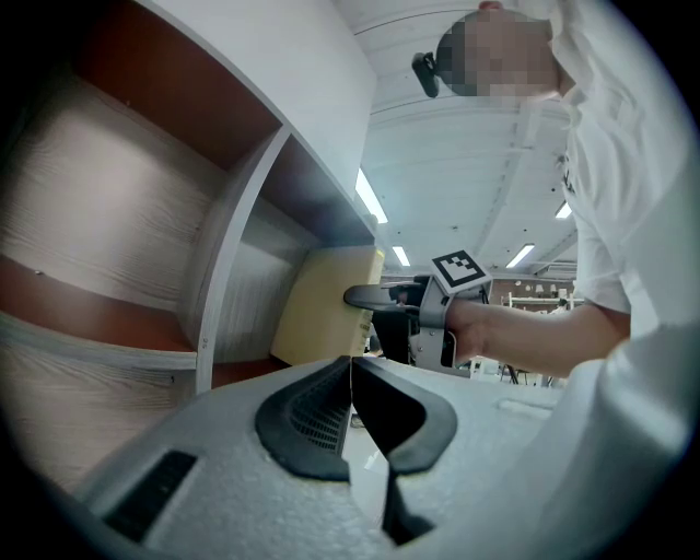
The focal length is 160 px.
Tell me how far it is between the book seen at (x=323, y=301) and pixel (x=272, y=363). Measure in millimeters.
141

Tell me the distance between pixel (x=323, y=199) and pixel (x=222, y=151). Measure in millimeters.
154

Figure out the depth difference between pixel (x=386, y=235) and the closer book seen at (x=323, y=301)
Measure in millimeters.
3309

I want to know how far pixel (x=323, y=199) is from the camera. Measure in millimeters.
236

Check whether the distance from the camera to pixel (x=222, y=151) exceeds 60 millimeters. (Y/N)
Y

